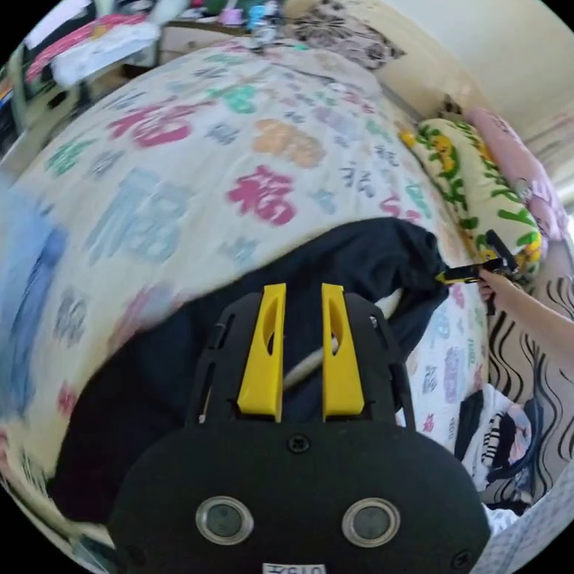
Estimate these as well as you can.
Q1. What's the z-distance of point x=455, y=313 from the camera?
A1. 20.0 inches or so.

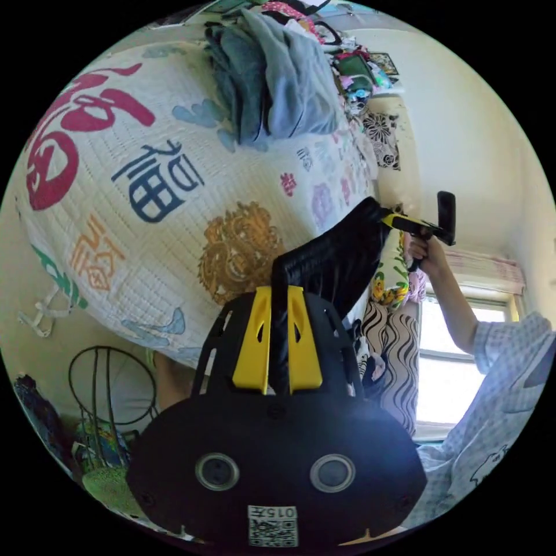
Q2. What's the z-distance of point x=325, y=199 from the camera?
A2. 16.3 inches or so.

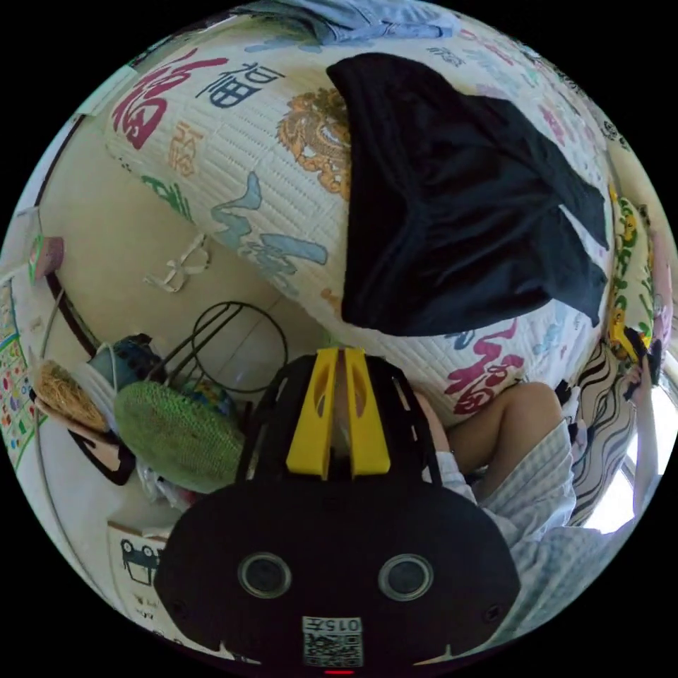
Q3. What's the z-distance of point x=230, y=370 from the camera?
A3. 28.4 inches or so.

